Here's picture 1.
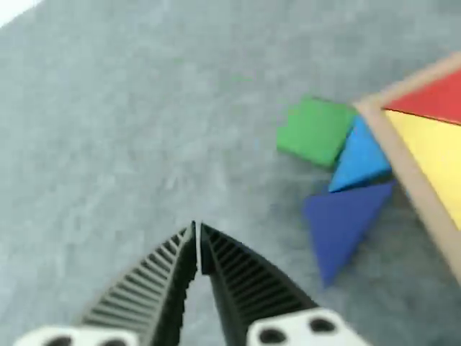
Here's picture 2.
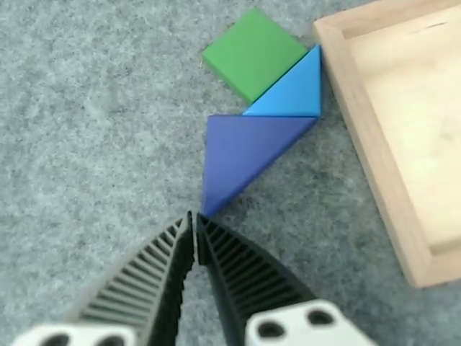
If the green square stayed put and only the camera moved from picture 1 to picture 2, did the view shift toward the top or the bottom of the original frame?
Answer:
the bottom
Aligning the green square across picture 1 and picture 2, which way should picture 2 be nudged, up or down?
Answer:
down
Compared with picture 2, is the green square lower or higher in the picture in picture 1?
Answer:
lower
